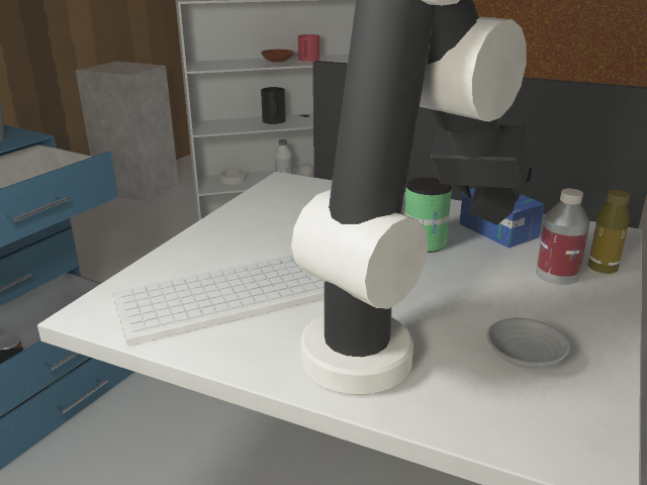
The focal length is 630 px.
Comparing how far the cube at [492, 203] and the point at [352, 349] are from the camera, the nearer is the point at [352, 349].
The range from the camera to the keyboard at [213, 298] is eighty-nine centimetres.
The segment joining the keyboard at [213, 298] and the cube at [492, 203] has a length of forty-one centimetres.
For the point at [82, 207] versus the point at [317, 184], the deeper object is the point at [82, 207].
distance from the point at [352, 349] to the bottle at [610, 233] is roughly forty-eight centimetres
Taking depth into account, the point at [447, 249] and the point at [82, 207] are one hundred six centimetres apart.
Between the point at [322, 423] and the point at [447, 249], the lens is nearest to the point at [322, 423].
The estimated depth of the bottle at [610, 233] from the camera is ninety-five centimetres.
